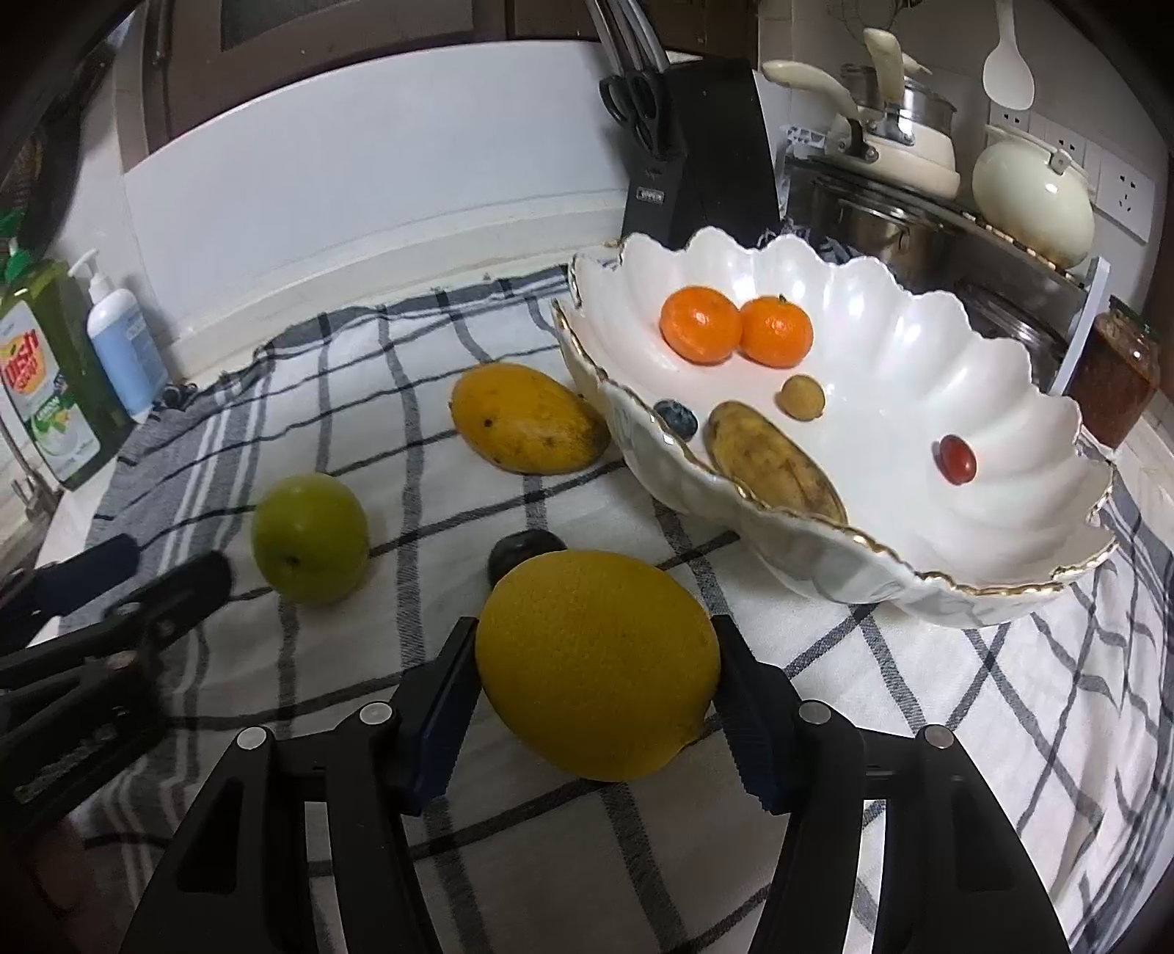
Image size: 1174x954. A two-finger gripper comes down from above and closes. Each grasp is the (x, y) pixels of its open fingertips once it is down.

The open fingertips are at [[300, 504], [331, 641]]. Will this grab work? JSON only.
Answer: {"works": true}

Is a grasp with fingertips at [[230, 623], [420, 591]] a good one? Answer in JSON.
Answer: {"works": false, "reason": "slips"}

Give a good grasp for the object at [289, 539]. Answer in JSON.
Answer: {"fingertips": [[257, 613], [388, 503]]}

